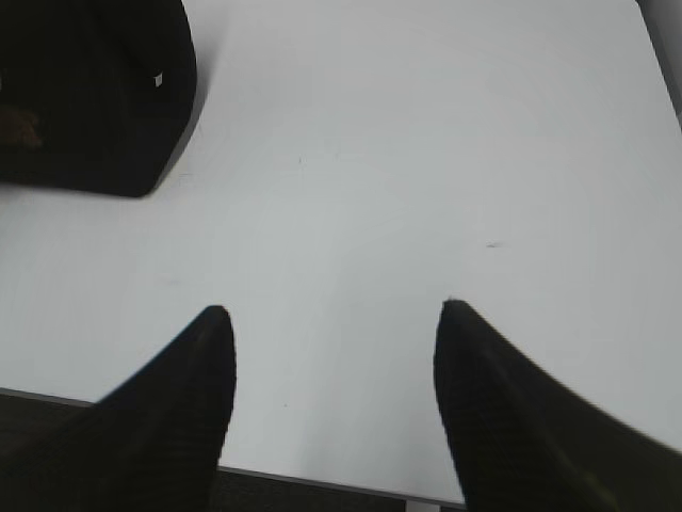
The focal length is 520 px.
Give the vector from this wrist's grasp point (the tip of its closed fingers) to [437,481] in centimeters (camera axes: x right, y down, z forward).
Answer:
(5.6, 11.9, 18.9)

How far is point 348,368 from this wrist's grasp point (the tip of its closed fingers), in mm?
234

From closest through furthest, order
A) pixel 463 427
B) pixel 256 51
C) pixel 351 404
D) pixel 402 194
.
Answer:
pixel 463 427, pixel 351 404, pixel 402 194, pixel 256 51

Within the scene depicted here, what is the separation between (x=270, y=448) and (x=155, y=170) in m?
0.235

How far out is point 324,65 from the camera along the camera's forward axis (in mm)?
517

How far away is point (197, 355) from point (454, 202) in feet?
1.171

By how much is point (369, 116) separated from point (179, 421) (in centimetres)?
42.4

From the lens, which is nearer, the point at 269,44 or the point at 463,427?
the point at 463,427

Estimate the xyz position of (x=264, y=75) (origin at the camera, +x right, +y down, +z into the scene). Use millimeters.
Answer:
(-76, -156, 506)

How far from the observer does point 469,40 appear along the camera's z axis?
54.5cm

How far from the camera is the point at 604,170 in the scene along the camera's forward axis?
1.476 ft

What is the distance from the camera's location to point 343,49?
531 mm

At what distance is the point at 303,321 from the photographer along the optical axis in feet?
1.195

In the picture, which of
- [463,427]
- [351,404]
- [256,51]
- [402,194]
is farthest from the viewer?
[256,51]

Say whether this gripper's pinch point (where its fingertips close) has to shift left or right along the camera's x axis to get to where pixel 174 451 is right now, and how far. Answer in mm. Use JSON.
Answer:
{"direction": "left", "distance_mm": 24}

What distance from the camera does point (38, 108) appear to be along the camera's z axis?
37.5 centimetres

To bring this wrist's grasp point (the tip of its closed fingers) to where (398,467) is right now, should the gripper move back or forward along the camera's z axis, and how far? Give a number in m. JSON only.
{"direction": "forward", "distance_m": 0.192}

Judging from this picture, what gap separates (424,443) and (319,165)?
0.768 feet

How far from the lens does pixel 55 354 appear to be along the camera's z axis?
0.348 meters

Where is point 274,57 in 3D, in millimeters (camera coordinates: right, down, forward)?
(-69, -178, 522)

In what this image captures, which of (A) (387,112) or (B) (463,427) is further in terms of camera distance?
(A) (387,112)

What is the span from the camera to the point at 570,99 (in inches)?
19.60

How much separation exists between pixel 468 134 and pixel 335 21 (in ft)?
0.661

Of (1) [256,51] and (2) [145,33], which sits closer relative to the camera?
(2) [145,33]

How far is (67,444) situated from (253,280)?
31.5 cm

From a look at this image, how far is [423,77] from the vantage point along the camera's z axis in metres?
0.511

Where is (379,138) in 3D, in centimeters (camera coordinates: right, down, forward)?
(3.2, -8.7, 46.4)
